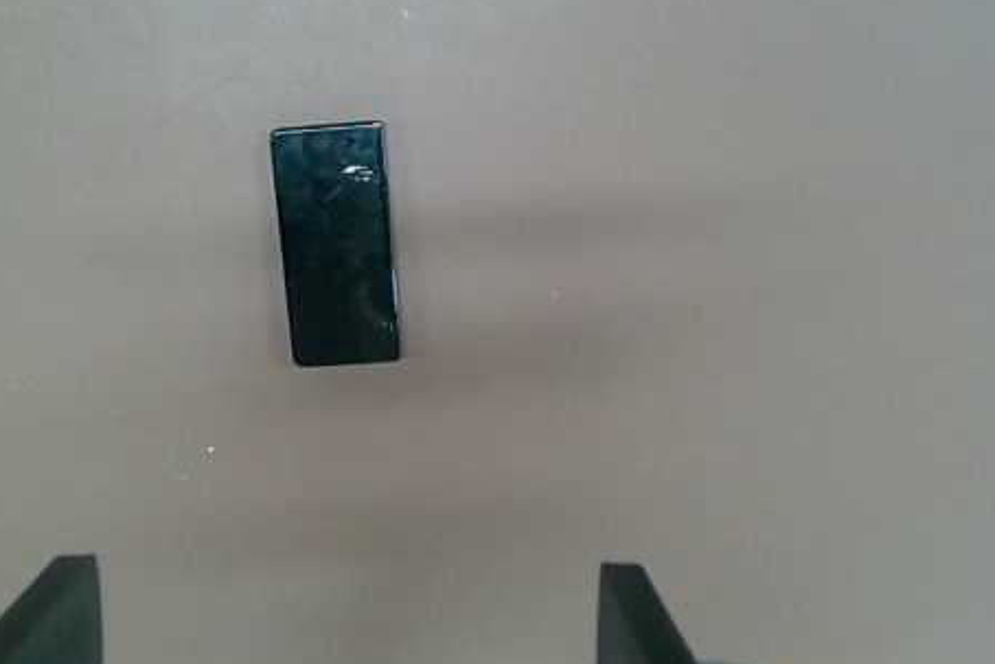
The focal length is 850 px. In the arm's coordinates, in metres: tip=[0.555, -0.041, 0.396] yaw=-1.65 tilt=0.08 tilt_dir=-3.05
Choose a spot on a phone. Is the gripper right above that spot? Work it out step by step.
Phone: at (327, 165)
Spot straight below the gripper: (382, 249)
Offset right in the picture: about -0.033 m
Offset up in the picture: about 0.055 m
Picture right, in the arm's axes = (cos(yaw), sin(yaw)) = (cos(-1.65), sin(-1.65)) = (-0.079, -0.997)
Picture up, in the arm's axes = (-sin(yaw), cos(yaw)) = (0.997, -0.079)
Move = offset right * picture right + offset up * picture up = -0.033 * (-0.079, -0.997) + 0.055 * (0.997, -0.079) = (0.057, 0.029) m
Target = tip + move = (0.555, -0.041) + (0.057, 0.029) = (0.612, -0.012) m
Length of the move = sqrt(0.057^2 + 0.029^2) = 0.064 m
Lined up (within 0.02 m)? 0.064 >= 0.02, so no
